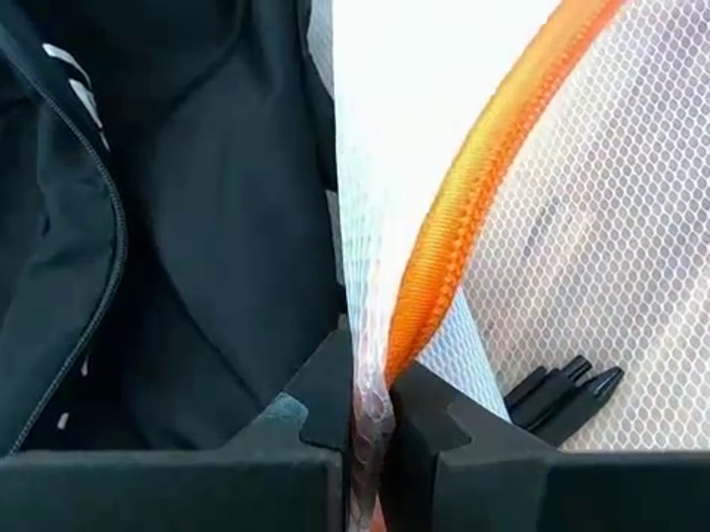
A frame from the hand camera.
Camera distance of the point at (198, 141) in m? Number only. 0.209
Camera-to-point at (703, 327) range in m? Number only. 0.176
What is the direct line distance between the point at (198, 141) and the point at (593, 420) in m? Number only. 0.194
Checking: how far is the point at (354, 356) from my camera right now in m? Number only. 0.087
Find the distance between the point at (290, 104) and the camera. [m] Number only. 0.188
What's the distance between the point at (703, 327) and the point at (136, 274) in m? Number only. 0.220
Along the viewing direction, how far away is the point at (593, 420) in m? Number only. 0.179
